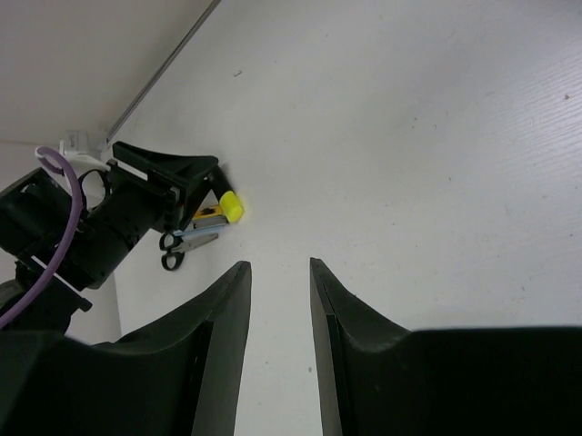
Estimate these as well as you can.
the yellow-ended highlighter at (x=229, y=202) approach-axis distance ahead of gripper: 228 millimeters
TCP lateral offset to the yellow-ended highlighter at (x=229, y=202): Left by 73 millimeters
